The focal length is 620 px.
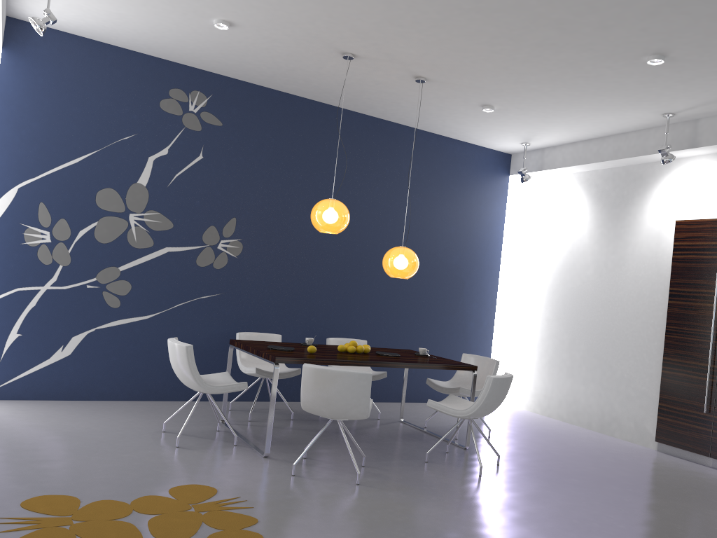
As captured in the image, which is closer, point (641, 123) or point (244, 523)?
point (244, 523)

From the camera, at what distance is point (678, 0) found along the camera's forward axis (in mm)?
4100

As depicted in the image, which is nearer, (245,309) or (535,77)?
(535,77)

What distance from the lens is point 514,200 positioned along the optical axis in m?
9.02

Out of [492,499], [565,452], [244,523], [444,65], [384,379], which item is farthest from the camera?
[384,379]

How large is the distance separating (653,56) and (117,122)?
491 centimetres

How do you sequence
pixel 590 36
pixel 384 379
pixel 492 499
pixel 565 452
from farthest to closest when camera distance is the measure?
pixel 384 379 > pixel 565 452 > pixel 590 36 > pixel 492 499

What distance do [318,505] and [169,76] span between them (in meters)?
4.60

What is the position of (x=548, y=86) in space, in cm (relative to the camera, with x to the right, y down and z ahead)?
(182, -174, 594)

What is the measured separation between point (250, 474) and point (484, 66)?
13.1 ft

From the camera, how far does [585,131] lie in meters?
7.26

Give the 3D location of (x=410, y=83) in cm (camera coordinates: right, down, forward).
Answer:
(53, -187, 628)

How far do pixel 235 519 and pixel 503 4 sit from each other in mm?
3834

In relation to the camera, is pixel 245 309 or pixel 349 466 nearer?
pixel 349 466

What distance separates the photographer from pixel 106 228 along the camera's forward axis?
20.1 feet

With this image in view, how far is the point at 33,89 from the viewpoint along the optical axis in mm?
5782

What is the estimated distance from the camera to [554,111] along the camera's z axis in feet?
21.8

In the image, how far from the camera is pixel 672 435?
6.51 meters

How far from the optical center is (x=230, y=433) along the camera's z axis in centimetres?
544

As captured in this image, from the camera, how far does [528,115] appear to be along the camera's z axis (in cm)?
691

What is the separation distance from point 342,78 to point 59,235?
3.17 meters

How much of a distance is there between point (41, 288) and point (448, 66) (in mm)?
4333

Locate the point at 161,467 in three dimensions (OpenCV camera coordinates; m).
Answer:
(-1.36, 1.37, 4.30)
